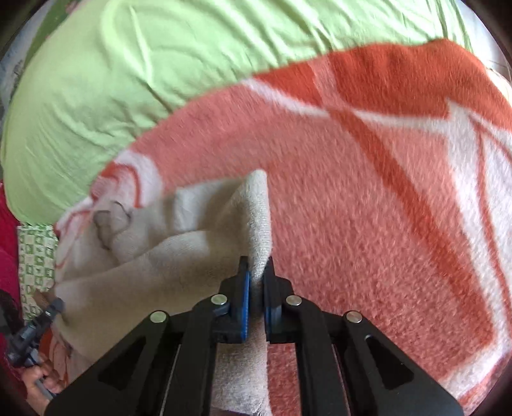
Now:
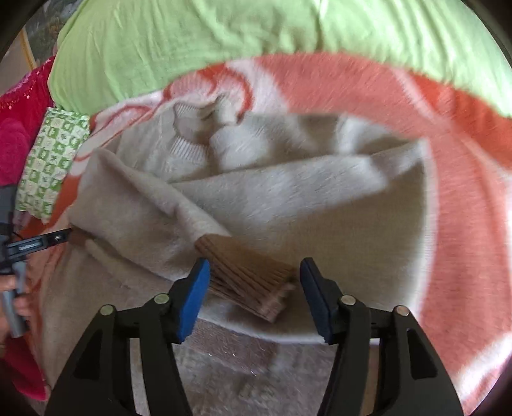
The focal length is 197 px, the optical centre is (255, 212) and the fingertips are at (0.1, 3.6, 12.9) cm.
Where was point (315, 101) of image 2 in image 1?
[184, 166]
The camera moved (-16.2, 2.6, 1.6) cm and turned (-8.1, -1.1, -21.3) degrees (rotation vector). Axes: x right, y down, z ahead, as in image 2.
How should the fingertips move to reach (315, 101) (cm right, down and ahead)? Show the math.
Match in image 1: (184, 166)
Lens distortion: too large to triangulate
Depth ≈ 25.7 cm
Right of the camera ≈ 9.3 cm
Down from the camera ≈ -16.9 cm
From the fingertips = (right, down, depth) - fingertips = (9.3, -16.9, 25.7) - (0.1, 3.6, 12.9) = (9.2, -20.5, 12.8) cm
Is that point where the fingertips would close? no
